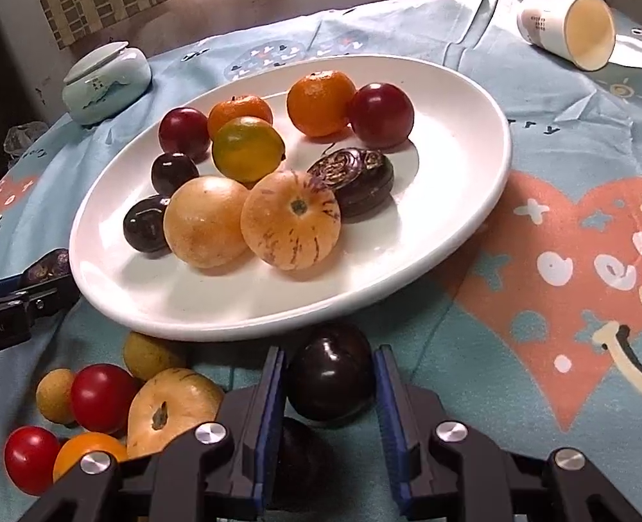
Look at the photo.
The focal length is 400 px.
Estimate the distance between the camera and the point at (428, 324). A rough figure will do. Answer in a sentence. The point at (428, 324) sits about 15 centimetres away.
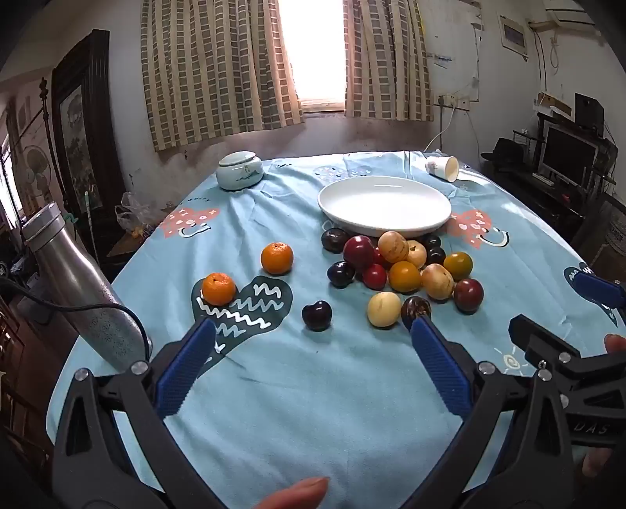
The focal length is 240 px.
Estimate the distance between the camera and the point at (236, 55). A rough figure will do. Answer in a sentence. The point at (236, 55) sits about 84 centimetres away.
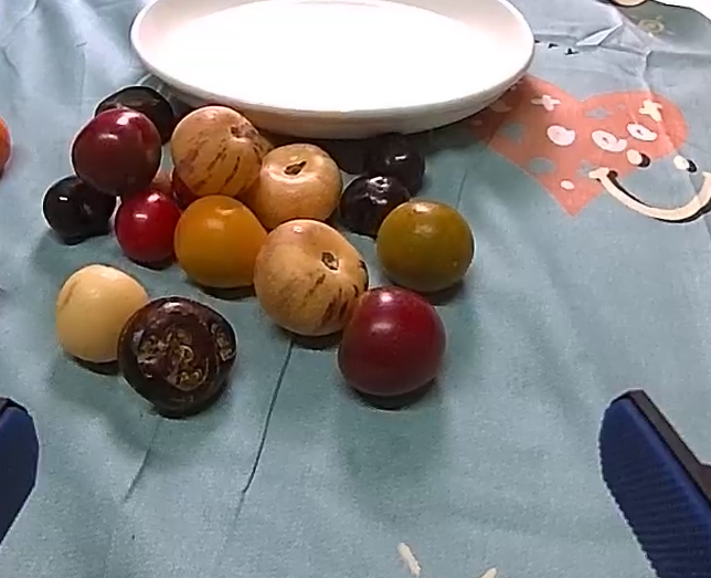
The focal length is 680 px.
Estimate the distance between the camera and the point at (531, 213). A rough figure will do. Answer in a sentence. The point at (531, 213) sits about 33 centimetres away.
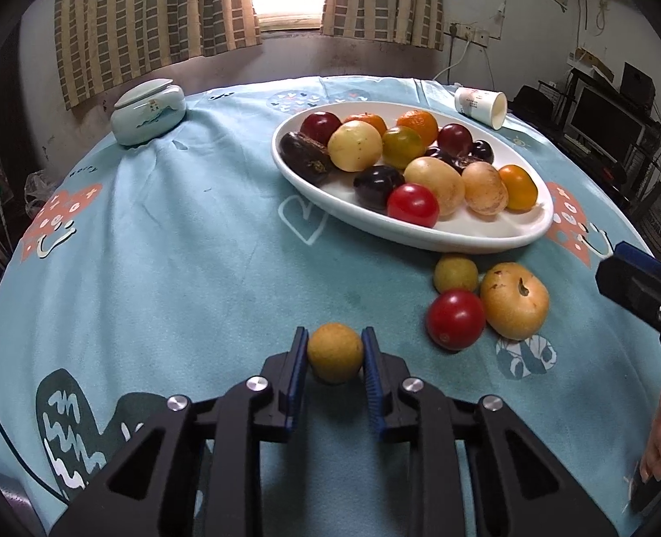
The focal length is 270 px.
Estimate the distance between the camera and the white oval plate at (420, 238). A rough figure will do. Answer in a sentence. The white oval plate at (420, 238) sits about 13 centimetres away.
